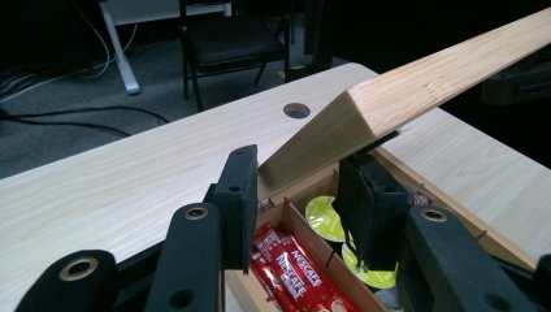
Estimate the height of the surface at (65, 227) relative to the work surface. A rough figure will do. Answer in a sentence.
It's 0 millimeters up.
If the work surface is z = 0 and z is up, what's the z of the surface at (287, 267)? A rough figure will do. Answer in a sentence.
It's 57 millimeters up.
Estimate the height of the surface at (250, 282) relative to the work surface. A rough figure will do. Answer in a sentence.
Its height is 73 millimeters.
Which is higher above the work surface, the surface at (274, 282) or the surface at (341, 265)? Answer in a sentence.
The surface at (341, 265) is higher.
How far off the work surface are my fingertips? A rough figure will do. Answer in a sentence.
The drop is 217 millimeters.
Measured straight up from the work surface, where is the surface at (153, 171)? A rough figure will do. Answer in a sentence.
Its height is 0 millimeters.
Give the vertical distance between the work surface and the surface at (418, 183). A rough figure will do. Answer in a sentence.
Its height is 72 millimeters.
